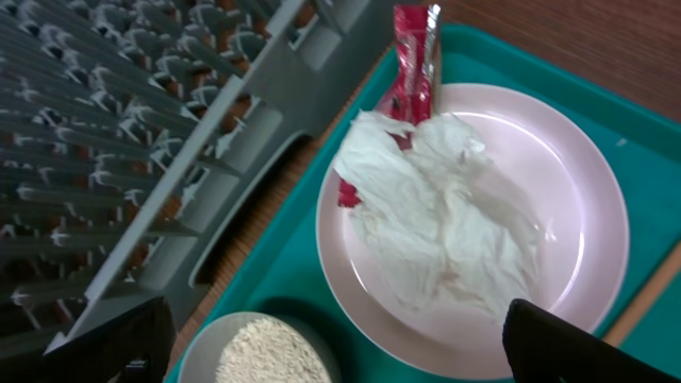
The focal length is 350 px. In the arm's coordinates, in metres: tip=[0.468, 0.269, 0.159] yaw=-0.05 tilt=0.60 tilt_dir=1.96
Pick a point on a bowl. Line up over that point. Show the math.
Bowl: pixel (211, 340)
Going straight down, the gripper lands at: (399, 265)
Offset right in the picture ≈ -0.134 m
Offset up in the picture ≈ -0.058 m
Picture right, in the arm's axes = (cos(yaw), sin(yaw)) = (cos(-0.05), sin(-0.05)) = (0.999, -0.050)
Picture up, in the arm's axes = (-sin(yaw), cos(yaw)) = (0.050, 0.999)
Move = offset right · picture right + offset up · picture up = -0.134 · (0.999, -0.050) + (-0.058) · (0.050, 0.999) = (-0.137, -0.051) m
Goal = tip + move = (0.468, 0.269) + (-0.137, -0.051) = (0.331, 0.218) m
Length of the move = √((-0.137)² + (-0.051)²) = 0.146 m
Already lined up (within 0.02 m)? 0.146 ≥ 0.02, so no
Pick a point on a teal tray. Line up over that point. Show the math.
Teal tray: pixel (278, 286)
Going straight down, the gripper lands at: (399, 265)
Offset right in the picture ≈ -0.098 m
Offset up in the picture ≈ -0.022 m
Picture right, in the arm's axes = (cos(yaw), sin(yaw)) = (cos(-0.05), sin(-0.05)) = (0.999, -0.050)
Picture up, in the arm's axes = (-sin(yaw), cos(yaw)) = (0.050, 0.999)
Move = offset right · picture right + offset up · picture up = -0.098 · (0.999, -0.050) + (-0.022) · (0.050, 0.999) = (-0.099, -0.017) m
Goal = tip + move = (0.468, 0.269) + (-0.099, -0.017) = (0.369, 0.252) m
Length of the move = √((-0.099)² + (-0.017)²) = 0.100 m
Already lined up (within 0.02 m)? 0.100 ≥ 0.02, so no
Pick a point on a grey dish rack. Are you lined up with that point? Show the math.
Grey dish rack: pixel (164, 92)
Going straight down, the gripper lands at: (399, 265)
Offset right in the picture ≈ -0.213 m
Offset up in the picture ≈ 0.148 m
Picture right, in the arm's axes = (cos(yaw), sin(yaw)) = (cos(-0.05), sin(-0.05)) = (0.999, -0.050)
Picture up, in the arm's axes = (-sin(yaw), cos(yaw)) = (0.050, 0.999)
Move = offset right · picture right + offset up · picture up = -0.213 · (0.999, -0.050) + 0.148 · (0.050, 0.999) = (-0.205, 0.159) m
Goal = tip + move = (0.468, 0.269) + (-0.205, 0.159) = (0.263, 0.428) m
Length of the move = √((-0.205)² + 0.159²) = 0.259 m
Lined up (within 0.02 m)? 0.259 ≥ 0.02, so no
